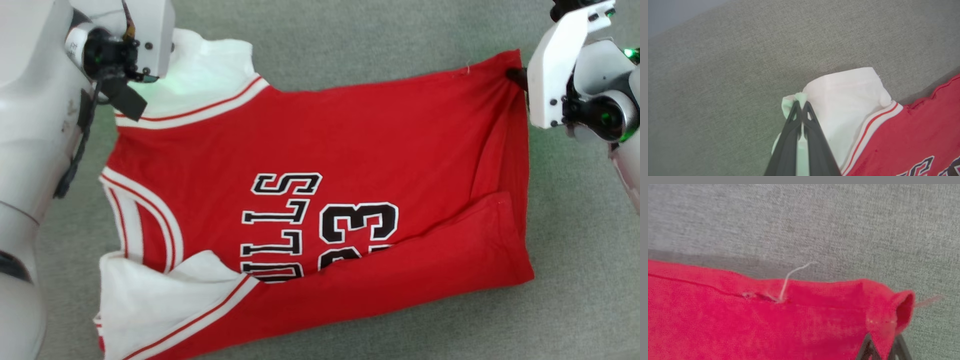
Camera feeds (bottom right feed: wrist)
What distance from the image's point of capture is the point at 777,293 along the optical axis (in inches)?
5.23

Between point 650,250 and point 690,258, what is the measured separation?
0.021m

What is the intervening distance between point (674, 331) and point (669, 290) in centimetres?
1.9

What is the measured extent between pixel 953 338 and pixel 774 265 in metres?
0.096

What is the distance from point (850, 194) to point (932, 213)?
43 millimetres

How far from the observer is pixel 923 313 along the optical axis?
0.401 ft

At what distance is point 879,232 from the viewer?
0.434ft

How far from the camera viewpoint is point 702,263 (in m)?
0.148

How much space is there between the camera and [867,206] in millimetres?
136

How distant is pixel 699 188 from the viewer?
0.155 m

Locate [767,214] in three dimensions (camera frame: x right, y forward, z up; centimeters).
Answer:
(-1.7, 14.5, 2.8)

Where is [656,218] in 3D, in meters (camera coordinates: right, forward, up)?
(-0.071, 0.157, 0.026)

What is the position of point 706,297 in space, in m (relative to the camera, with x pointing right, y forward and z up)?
(-0.044, 0.140, -0.012)

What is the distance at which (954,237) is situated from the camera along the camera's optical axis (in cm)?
12.4

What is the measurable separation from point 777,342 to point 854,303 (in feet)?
0.131

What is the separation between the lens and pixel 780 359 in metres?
0.128

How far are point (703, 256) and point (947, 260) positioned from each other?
12.1 centimetres

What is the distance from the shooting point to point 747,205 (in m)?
0.148
